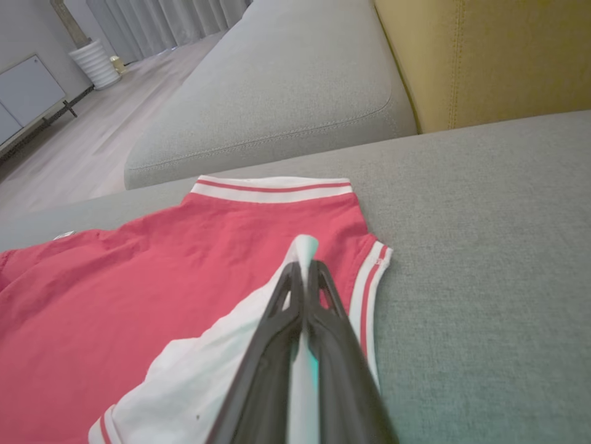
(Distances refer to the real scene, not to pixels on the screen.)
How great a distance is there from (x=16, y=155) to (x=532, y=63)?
3.138 metres

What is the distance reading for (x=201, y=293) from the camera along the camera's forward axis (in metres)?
0.226

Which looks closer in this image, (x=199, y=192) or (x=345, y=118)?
(x=199, y=192)

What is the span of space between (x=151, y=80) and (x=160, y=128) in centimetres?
246.2

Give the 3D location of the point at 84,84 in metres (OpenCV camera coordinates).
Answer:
(-2.096, -1.367, 3.097)

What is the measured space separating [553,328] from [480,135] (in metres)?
0.209

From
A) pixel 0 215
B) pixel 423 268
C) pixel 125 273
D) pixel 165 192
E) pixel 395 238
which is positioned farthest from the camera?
pixel 0 215

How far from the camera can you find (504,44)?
1.120ft

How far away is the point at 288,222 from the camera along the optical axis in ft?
0.804

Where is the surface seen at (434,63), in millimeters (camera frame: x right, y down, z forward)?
(185, -209, 411)

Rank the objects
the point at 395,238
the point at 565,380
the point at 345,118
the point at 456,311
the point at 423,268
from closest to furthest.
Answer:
the point at 565,380, the point at 456,311, the point at 423,268, the point at 395,238, the point at 345,118

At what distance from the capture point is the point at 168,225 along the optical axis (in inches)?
11.19

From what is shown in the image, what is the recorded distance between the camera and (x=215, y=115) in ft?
1.906

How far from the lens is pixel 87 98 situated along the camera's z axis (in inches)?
117.32

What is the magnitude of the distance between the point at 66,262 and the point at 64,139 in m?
2.453

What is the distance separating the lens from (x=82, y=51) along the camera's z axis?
2.878 meters

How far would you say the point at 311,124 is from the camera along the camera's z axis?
497 mm

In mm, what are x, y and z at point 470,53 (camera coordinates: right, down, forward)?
(206, -198, 362)

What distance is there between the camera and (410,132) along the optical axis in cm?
50.5

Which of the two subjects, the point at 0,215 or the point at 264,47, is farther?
the point at 0,215

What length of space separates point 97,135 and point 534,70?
230.0cm

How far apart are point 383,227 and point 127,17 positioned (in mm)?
4260

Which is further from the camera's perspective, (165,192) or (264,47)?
(264,47)
